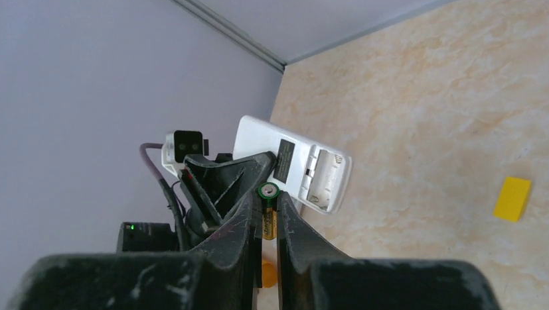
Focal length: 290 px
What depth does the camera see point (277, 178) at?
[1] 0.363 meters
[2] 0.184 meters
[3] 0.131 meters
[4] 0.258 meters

4

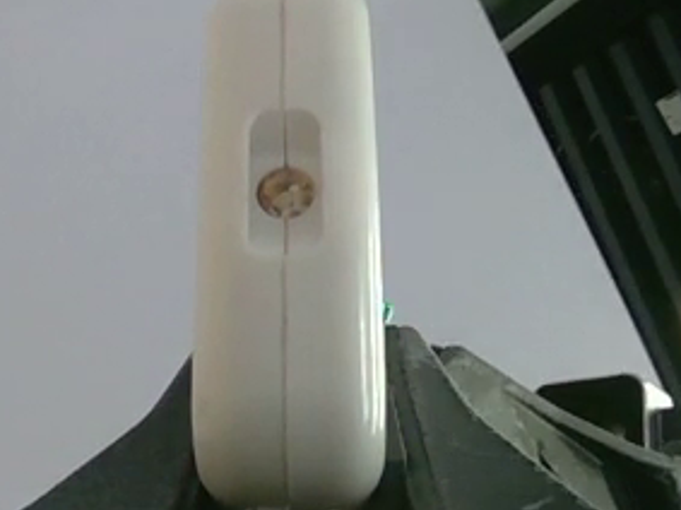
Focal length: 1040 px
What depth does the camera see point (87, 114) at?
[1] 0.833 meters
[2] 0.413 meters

1

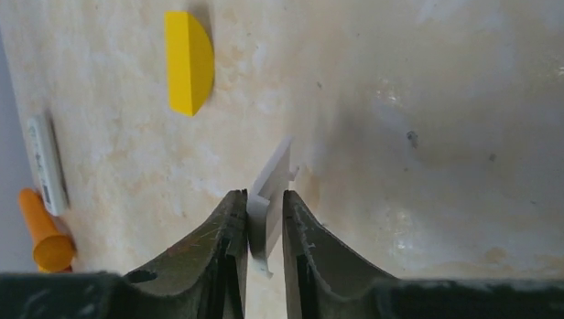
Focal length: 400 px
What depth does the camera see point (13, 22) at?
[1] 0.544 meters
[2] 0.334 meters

1

